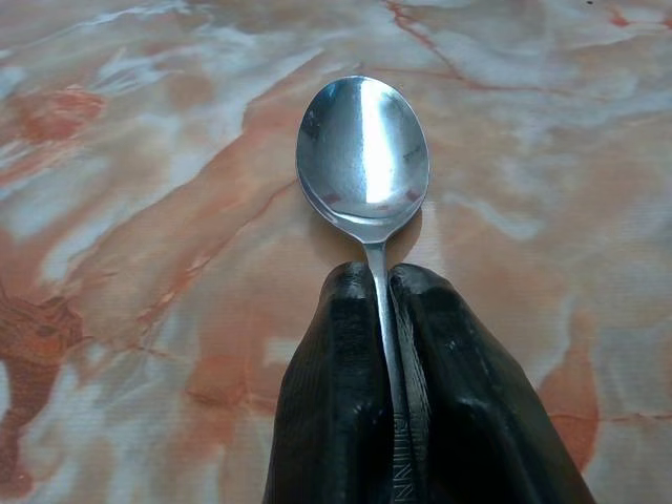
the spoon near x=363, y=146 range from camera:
13.1 centimeters.
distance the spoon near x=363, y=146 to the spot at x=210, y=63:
11.8 centimeters.
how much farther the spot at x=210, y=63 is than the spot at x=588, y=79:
3.5 centimeters.
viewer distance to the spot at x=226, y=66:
20.3 centimeters.
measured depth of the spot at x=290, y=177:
14.5 centimeters.
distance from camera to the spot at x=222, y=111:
17.9 centimeters.
